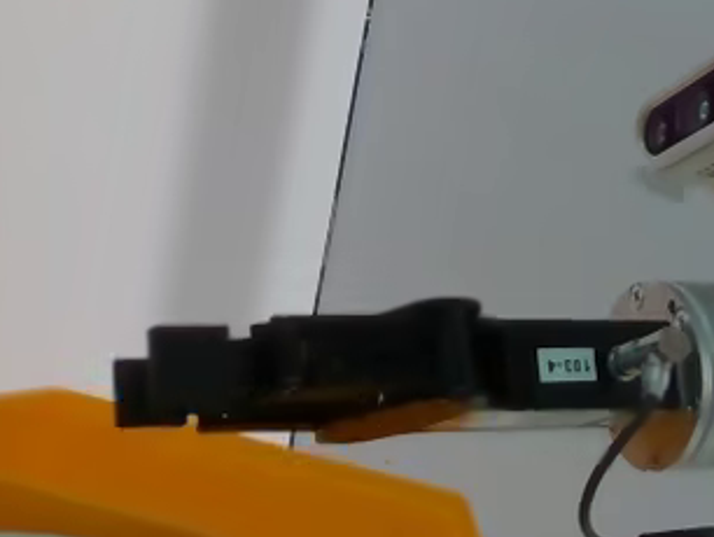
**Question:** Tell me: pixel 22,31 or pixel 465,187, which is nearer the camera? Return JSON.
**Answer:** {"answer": "pixel 22,31"}

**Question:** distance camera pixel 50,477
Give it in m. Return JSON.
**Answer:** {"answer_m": 0.570}

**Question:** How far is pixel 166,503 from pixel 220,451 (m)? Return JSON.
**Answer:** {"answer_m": 0.030}

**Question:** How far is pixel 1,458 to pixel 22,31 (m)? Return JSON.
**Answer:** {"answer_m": 0.180}

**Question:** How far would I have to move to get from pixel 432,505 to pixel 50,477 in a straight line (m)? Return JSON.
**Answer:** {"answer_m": 0.157}

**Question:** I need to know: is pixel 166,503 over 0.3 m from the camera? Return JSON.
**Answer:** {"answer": true}

